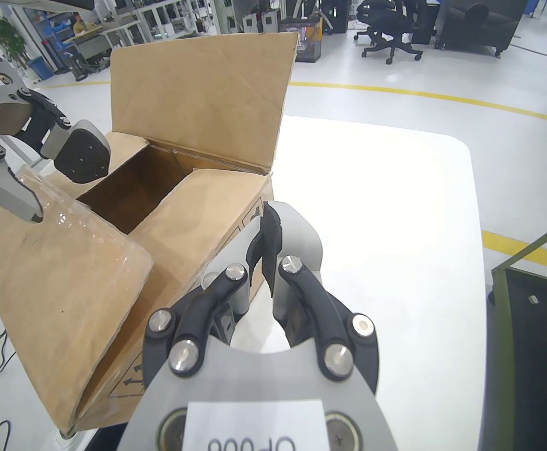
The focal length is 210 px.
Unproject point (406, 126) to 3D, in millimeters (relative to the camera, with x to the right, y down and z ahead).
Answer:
(1019, -672, 1405)

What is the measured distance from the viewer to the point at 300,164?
446 millimetres

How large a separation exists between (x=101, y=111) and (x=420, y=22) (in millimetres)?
3911

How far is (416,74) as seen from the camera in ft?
6.03

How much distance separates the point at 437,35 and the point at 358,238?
3.51 meters

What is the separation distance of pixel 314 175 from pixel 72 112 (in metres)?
3.91

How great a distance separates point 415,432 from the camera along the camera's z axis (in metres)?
0.18

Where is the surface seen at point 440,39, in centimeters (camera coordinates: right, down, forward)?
(209.4, -214.0, 213.1)

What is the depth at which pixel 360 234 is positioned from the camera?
0.33 metres

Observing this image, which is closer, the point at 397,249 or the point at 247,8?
the point at 397,249

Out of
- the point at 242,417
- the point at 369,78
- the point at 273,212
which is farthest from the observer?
the point at 369,78

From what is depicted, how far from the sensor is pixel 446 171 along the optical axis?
372mm

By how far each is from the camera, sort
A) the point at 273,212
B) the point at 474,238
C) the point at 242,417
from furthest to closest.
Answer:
1. the point at 474,238
2. the point at 273,212
3. the point at 242,417

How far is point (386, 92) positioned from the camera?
171.5cm

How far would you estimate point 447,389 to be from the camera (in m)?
0.20

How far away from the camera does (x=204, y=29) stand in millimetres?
4071

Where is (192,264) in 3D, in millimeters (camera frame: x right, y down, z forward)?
(-58, 36, 163)

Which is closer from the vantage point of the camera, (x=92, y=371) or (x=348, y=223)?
(x=92, y=371)

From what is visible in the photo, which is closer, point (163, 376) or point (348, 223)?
point (163, 376)

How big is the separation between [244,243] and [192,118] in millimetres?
211

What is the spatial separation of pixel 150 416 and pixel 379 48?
3.17 meters

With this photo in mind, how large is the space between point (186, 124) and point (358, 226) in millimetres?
297

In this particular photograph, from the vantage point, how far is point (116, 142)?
293mm
